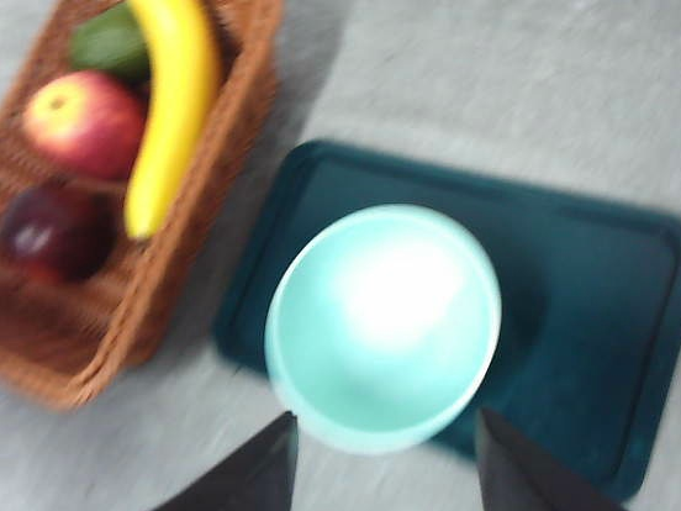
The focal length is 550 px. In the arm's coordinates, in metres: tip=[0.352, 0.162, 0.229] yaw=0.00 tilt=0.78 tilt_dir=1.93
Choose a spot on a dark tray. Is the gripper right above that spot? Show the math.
Dark tray: pixel (600, 277)
Going straight down, the gripper lands at: (504, 470)
Gap right in the picture ≈ 0.060 m
Gap up in the picture ≈ 0.102 m
Picture right, in the arm's axes = (cos(yaw), sin(yaw)) = (cos(0.00), sin(0.00)) = (1.000, 0.000)
Picture up, in the arm's axes = (-sin(yaw), cos(yaw)) = (0.000, 1.000)
Move = gap right × picture right + gap up × picture up = 0.060 × (1.000, 0.000) + 0.102 × (0.000, 1.000) = (0.060, 0.102) m
Goal = tip + move = (0.352, 0.162) + (0.060, 0.102) = (0.412, 0.264) m
Length of the move = √(0.060² + 0.102²) = 0.118 m
Lined up (within 0.02 m)? 0.118 ≥ 0.02, so no
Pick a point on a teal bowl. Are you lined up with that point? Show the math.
Teal bowl: pixel (383, 330)
Going straight down, the gripper lands at: (504, 470)
Gap right in the picture ≈ -0.066 m
Gap up in the picture ≈ 0.081 m
Picture right, in the arm's axes = (cos(yaw), sin(yaw)) = (cos(0.00), sin(0.00)) = (1.000, 0.000)
Picture up, in the arm's axes = (-sin(yaw), cos(yaw)) = (0.000, 1.000)
Move = gap right × picture right + gap up × picture up = -0.066 × (1.000, 0.000) + 0.081 × (0.000, 1.000) = (-0.066, 0.081) m
Goal = tip + move = (0.352, 0.162) + (-0.066, 0.081) = (0.286, 0.243) m
Length of the move = √((-0.066)² + 0.081²) = 0.104 m
Lined up (within 0.02 m)? 0.104 ≥ 0.02, so no
